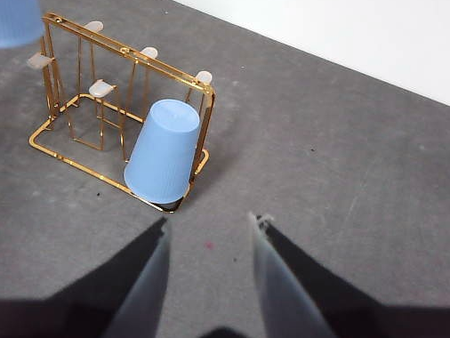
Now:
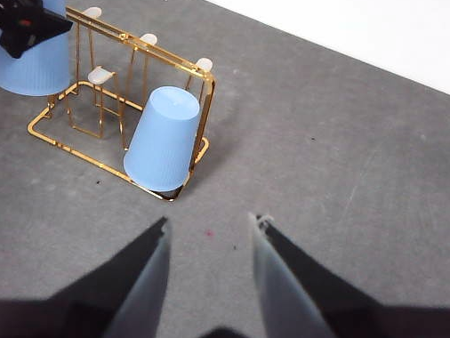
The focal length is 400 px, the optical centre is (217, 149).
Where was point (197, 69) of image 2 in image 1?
[197, 82]
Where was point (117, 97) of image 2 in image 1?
[118, 109]
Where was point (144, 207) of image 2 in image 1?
[145, 220]
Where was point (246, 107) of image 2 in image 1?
[246, 118]
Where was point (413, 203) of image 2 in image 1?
[413, 214]
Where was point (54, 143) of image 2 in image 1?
[55, 156]
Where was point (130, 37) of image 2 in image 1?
[131, 51]
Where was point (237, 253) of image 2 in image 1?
[237, 265]
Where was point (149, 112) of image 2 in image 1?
[150, 125]
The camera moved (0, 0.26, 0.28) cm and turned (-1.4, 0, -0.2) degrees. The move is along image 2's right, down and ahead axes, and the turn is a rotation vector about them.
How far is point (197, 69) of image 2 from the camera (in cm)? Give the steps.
In image 1: (197, 82)
Lens distortion: small
Without the rotation = (197, 82) rotated by (1.4, 0, 0.2) degrees = (197, 72)
Shift in y = 72 − 69 = 3 px, too small to triangulate
Depth ≈ 43.4 cm
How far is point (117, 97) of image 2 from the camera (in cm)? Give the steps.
In image 1: (118, 109)
Lens distortion: small
Without the rotation = (118, 109) rotated by (1.4, 0, 0.2) degrees = (118, 99)
Shift in y = 99 − 97 = 2 px, too small to triangulate
Depth ≈ 61.3 cm
